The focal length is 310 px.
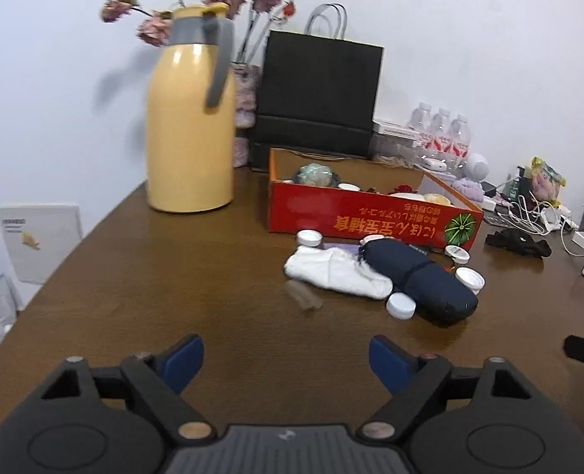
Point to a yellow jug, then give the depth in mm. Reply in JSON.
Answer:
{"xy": [190, 131], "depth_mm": 386}

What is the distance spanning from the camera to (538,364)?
230 mm

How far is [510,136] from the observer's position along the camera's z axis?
75.3 centimetres

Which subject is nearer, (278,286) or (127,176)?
(278,286)

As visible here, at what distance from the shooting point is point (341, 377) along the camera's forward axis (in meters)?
0.214

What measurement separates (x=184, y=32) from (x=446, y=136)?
26.79 inches

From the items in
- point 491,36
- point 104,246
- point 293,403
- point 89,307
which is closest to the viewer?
point 293,403

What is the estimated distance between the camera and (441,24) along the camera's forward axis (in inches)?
24.26

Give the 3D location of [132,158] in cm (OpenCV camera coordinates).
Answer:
(-43.0, -22.1, 75.2)

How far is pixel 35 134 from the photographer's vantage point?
678mm

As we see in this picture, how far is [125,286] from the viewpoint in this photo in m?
0.277

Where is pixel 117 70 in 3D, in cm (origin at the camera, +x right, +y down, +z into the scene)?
(-44.9, -44.8, 63.9)

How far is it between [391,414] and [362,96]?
26.19 inches

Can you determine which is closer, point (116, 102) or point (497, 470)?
point (497, 470)

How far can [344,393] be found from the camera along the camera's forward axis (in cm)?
20.1

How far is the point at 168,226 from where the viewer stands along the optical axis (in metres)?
0.401

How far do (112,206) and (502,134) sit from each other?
1184mm

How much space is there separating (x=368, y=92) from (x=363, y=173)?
0.188 m
